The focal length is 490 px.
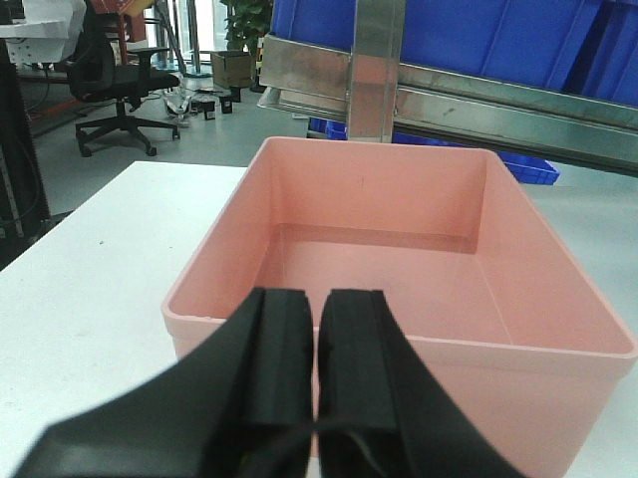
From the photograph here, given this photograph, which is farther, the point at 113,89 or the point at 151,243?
the point at 113,89

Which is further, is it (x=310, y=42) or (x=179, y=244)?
(x=310, y=42)

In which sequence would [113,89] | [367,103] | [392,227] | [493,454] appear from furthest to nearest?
[113,89], [367,103], [392,227], [493,454]

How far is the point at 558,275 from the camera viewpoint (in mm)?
318

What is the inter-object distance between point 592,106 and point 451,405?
2.462ft

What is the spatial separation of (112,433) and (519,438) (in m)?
0.261

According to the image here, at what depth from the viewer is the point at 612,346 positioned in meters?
0.249

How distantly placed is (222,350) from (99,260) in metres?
0.430

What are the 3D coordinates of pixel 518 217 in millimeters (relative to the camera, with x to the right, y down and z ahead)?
(167, 1, 397)

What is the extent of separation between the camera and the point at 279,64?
68.7 cm

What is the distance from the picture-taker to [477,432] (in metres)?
0.068

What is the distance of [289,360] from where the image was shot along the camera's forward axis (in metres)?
0.087

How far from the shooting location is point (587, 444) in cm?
30.9

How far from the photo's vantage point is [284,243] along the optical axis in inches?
19.88

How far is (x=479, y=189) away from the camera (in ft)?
1.646

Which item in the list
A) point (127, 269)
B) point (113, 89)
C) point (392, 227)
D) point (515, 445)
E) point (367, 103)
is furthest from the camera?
point (113, 89)

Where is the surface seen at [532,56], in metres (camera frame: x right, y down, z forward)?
(0.313, -0.226, 0.701)

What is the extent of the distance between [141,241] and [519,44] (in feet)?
1.866

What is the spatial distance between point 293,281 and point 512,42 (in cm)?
49.2

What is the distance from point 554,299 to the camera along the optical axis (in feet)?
1.047

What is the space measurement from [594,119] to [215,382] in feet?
2.525

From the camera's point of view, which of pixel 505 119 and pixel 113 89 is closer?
pixel 505 119

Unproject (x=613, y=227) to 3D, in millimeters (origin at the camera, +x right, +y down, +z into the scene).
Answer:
(352, 13, 580)
